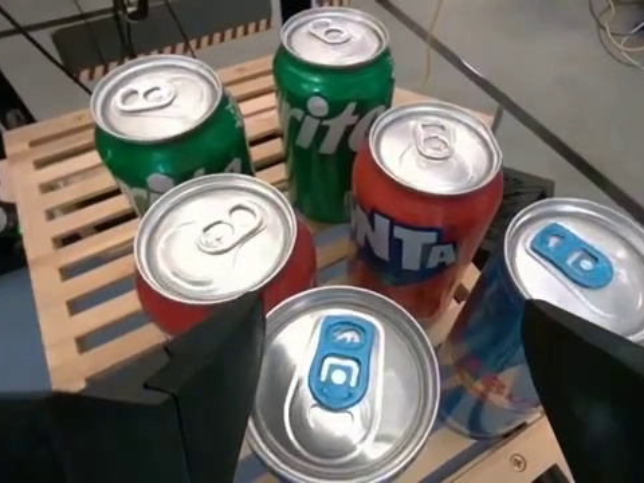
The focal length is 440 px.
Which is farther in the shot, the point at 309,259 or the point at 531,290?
the point at 309,259

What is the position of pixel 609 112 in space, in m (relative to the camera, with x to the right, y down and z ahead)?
(1.214, -0.548, 1.733)

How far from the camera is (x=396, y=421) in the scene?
104mm

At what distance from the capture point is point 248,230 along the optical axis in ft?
0.49

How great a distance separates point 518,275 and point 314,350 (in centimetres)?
6.4

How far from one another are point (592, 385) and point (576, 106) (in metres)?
2.06

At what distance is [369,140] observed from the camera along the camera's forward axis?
0.17 m

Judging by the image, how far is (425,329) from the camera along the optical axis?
0.839 ft

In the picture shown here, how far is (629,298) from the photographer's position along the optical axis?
0.389ft

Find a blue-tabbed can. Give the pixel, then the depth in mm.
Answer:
(342, 376), 110 mm

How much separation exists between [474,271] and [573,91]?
6.445 ft

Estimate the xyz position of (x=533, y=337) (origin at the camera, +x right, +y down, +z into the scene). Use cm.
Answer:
(4.8, 2.2, 9.5)

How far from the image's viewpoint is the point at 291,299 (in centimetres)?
12.1

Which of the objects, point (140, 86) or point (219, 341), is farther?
point (140, 86)

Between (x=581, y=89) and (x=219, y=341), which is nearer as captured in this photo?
(x=219, y=341)

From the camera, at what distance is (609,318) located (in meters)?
0.12

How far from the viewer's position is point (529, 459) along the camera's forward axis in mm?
216

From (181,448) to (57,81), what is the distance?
6.711 feet
